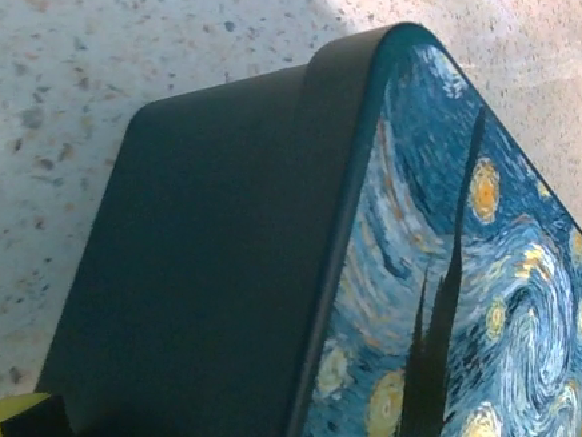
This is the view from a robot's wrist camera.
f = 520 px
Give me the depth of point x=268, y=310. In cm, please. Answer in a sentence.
The estimated depth of point x=268, y=310 from the camera is 7.2 cm.

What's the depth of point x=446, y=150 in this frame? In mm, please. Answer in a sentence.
In this image, the depth of point x=446, y=150 is roughly 88 mm.

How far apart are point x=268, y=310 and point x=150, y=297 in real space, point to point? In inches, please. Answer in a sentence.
As the crow flies, point x=268, y=310 to point x=150, y=297 is 1.2 in.

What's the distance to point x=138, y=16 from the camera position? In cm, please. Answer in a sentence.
Along the camera's viewing axis, point x=138, y=16 is 12.9 cm out.

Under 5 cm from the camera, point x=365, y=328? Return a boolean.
False

